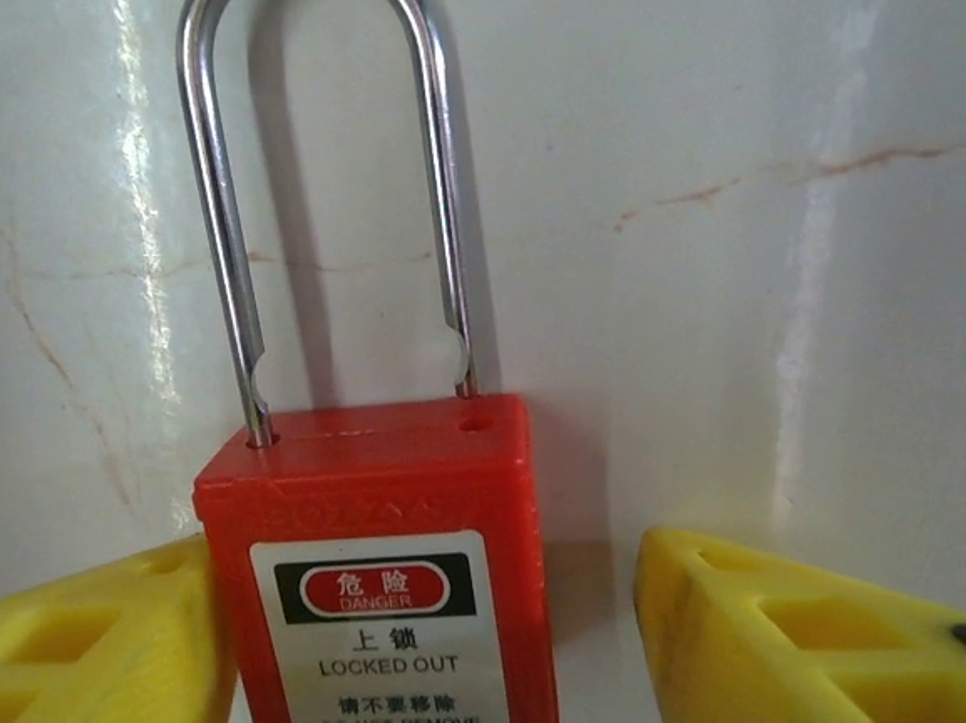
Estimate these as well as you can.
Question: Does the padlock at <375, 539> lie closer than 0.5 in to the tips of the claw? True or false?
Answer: false

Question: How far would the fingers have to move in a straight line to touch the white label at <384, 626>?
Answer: ~1.8 cm

